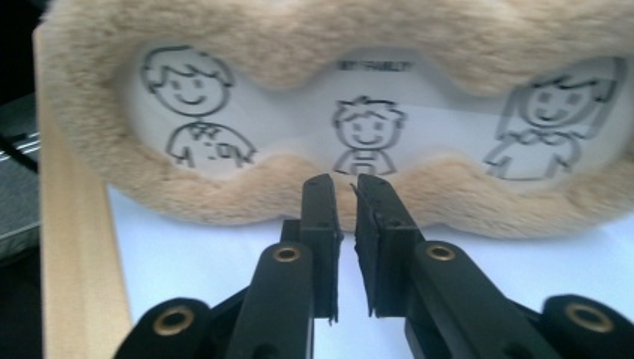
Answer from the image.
Can you tell how far the spot at pixel (592,138) is from the camera? Use inches.
=> 5.7 inches
Give me the range from the camera to the spot at pixel (228,228). Use inches.
=> 7.6 inches
Find the depth of the spot at pixel (525,132). Use inches.
=> 5.8 inches
Estimate depth: the spot at pixel (293,172). Use inches.
=> 6.4 inches
